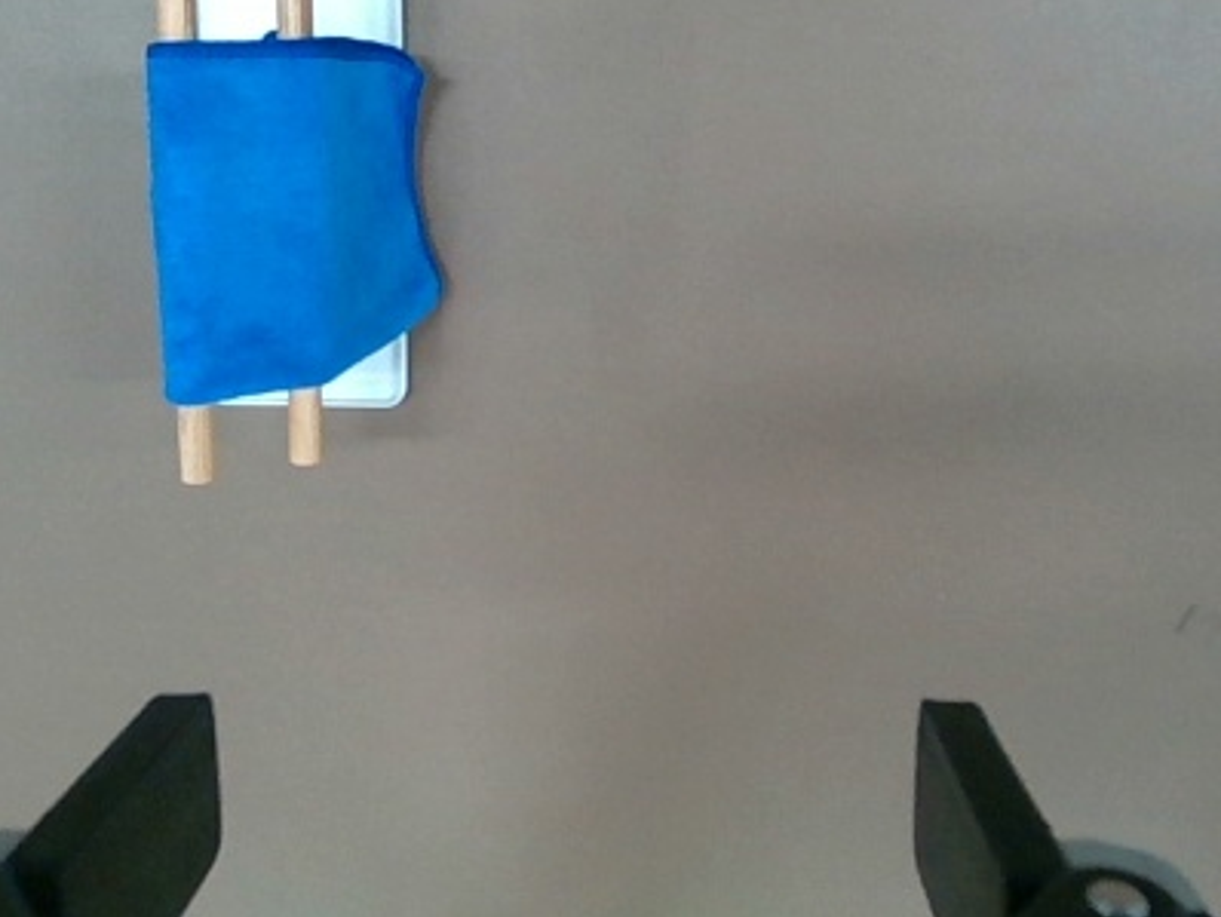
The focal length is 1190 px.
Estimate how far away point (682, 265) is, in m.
0.638
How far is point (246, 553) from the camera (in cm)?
65.7
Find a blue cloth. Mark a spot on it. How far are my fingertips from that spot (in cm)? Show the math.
Where the fingertips would meet: pixel (567, 772), depth ≈ 16.4 cm
Blue cloth: pixel (296, 262), depth ≈ 51.7 cm
Forward = object depth - fingertip depth = 51.7 - 16.4 = 35.3 cm
Right of the fingertips ≈ -14.0 cm
Down from the fingertips ≈ -8.9 cm
Straight-line distance = √(forward² + right² + down²) = √(35.3² + (-14.0)² + (-8.9)²) = 39.0 cm
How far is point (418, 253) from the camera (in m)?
0.614
